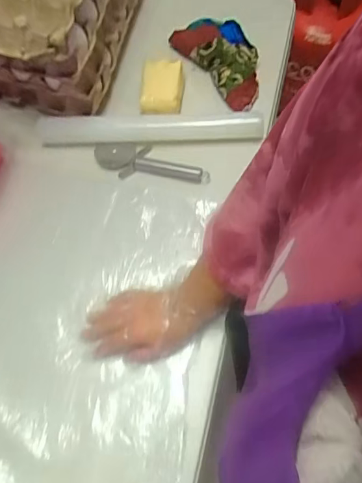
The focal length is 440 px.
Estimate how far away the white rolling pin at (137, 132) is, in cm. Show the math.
Endpoints: (39, 132), (264, 127)
True size ≈ 34.5 cm
Size in pixels = √((264 − 39)² + (132 − 127)²) = 225 px
Distance from the camera = focal length × true size ÷ size in pixels = 440 × 34.5 ÷ 225 = 67.5 cm
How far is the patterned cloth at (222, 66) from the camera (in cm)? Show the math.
Endpoints: (175, 30), (250, 108)
True size ≈ 17.4 cm
Size in pixels = √((250 − 175)² + (108 − 30)²) = 108 px
Distance from the camera = focal length × true size ÷ size in pixels = 440 × 17.4 ÷ 108 = 70.9 cm
